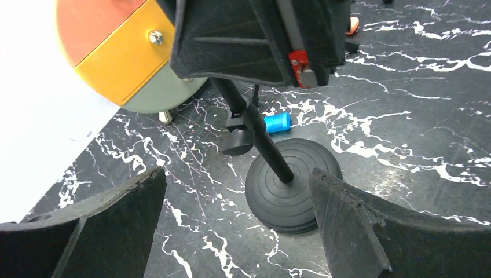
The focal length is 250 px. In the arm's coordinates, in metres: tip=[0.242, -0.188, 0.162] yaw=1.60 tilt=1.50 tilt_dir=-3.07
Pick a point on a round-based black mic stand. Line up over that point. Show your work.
Round-based black mic stand: pixel (284, 165)
Going straight down, the gripper lands at: (300, 232)
Offset right in the image: about 0.004 m
Offset up in the image: about 0.051 m
Image right, in the arm's axes = (cos(yaw), sin(yaw)) = (cos(1.60), sin(1.60)) = (-0.029, 1.000)
Image up, in the arm's axes = (-sin(yaw), cos(yaw)) = (-1.000, -0.029)
Move = offset right * image right + offset up * image up = 0.004 * (-0.029, 1.000) + 0.051 * (-1.000, -0.029) = (-0.051, 0.003) m
New position = tip + move = (0.242, -0.188) + (-0.051, 0.003) = (0.191, -0.185) m
Distance to move = sqrt((-0.051)^2 + 0.003^2) = 0.051 m
Lined up already (within 0.02 m)? 0.051 >= 0.02, so no
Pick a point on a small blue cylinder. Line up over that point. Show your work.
Small blue cylinder: pixel (277, 121)
Going straight down, the gripper lands at: (300, 232)
Offset right in the image: about -0.010 m
Offset up in the image: about 0.143 m
Image right, in the arm's axes = (cos(yaw), sin(yaw)) = (cos(1.60), sin(1.60)) = (-0.029, 1.000)
Image up, in the arm's axes = (-sin(yaw), cos(yaw)) = (-1.000, -0.029)
Move = offset right * image right + offset up * image up = -0.010 * (-0.029, 1.000) + 0.143 * (-1.000, -0.029) = (-0.143, -0.014) m
New position = tip + move = (0.242, -0.188) + (-0.143, -0.014) = (0.099, -0.202) m
Distance to move = sqrt((-0.143)^2 + (-0.014)^2) = 0.144 m
Lined up already (within 0.02 m)? 0.144 >= 0.02, so no
